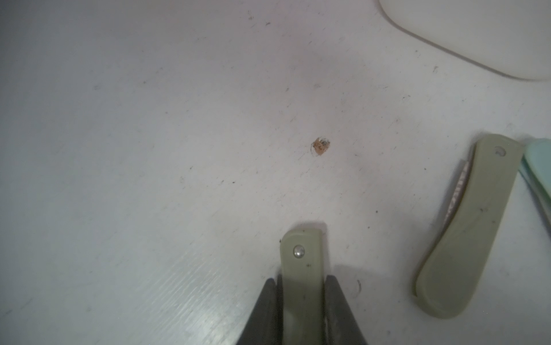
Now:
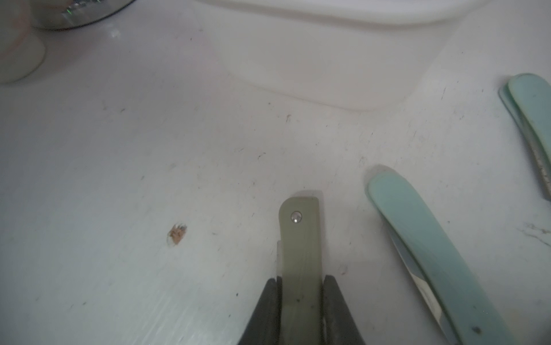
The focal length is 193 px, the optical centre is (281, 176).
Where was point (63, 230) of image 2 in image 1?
[211, 123]
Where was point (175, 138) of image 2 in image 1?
[316, 68]
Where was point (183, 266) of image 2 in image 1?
[325, 180]
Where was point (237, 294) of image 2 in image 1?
[378, 216]
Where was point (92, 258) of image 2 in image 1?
[239, 152]
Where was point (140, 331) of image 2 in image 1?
[284, 222]
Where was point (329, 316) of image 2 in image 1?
on the gripper
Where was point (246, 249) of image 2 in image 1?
[388, 181]
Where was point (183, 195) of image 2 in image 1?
[324, 120]
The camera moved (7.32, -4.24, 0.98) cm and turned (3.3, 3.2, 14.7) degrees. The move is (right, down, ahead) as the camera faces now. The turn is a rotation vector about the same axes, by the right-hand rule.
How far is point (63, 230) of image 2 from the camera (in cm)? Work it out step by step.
In image 1: (211, 123)
Lens distortion: small
With the camera's turn undone = (211, 123) rotated by (-3.3, -3.2, -14.7) degrees = (190, 155)
Disparity in x = 190 - 63 = 127 px
Pixels from centre = 190 - 281 = -91 px
Depth = (focal length * move right - pixels from centre * move ahead) / disparity = (193 * 7.32 - (-91) * 0.98) / 127 = (1412.76 - (-89.18)) / 127 = 1501.94 / 127 = 11.8 cm
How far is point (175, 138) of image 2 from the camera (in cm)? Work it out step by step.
In image 1: (316, 68)
Lens distortion: small, but non-square pixels can throw off triangulation
Depth by eye ~ 13.4 cm
